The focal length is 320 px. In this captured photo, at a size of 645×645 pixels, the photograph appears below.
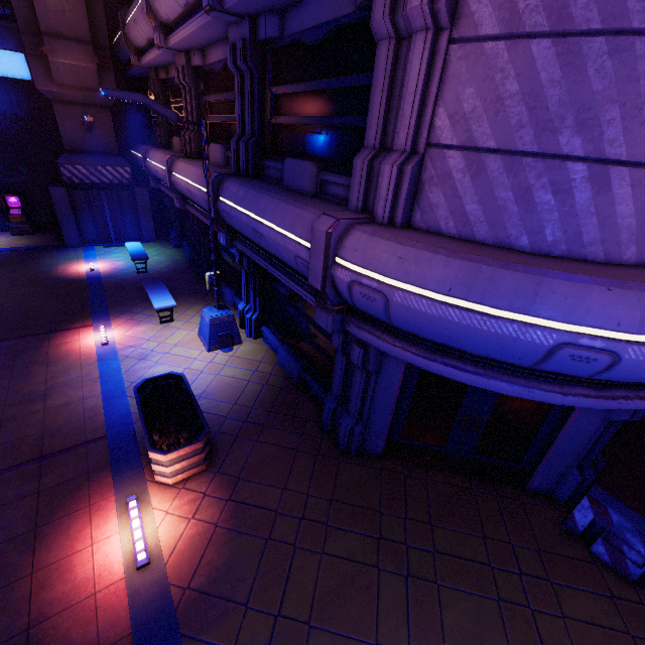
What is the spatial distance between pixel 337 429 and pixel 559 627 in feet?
14.3

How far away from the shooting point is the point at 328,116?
5742 millimetres

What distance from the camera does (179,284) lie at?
13250 millimetres

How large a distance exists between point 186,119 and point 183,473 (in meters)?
11.5

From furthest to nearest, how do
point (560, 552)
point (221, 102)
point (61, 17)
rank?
point (61, 17), point (221, 102), point (560, 552)

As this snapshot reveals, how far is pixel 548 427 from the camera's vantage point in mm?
5688

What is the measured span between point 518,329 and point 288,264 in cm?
393

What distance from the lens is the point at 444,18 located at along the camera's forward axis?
3.41 metres

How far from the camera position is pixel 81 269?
539 inches

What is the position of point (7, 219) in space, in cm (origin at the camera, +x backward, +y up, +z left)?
(-1692, 542, 1653)

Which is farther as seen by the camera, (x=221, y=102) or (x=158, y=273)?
(x=158, y=273)

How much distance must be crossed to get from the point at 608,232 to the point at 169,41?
1205cm

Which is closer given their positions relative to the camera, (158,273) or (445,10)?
(445,10)

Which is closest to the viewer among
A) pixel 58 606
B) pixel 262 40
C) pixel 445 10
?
pixel 445 10

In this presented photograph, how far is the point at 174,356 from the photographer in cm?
909

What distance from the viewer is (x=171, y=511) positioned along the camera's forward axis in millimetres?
5414

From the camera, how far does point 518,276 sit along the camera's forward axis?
130 inches

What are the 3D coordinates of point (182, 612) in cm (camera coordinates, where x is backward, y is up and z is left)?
(-430, -386, 186)

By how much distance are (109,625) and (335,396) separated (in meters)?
4.64

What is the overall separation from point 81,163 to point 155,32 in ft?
28.1

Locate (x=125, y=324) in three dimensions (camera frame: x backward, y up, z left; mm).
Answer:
(-10312, -48, 6300)

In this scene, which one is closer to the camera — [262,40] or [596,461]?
[596,461]

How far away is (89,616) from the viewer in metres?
4.19
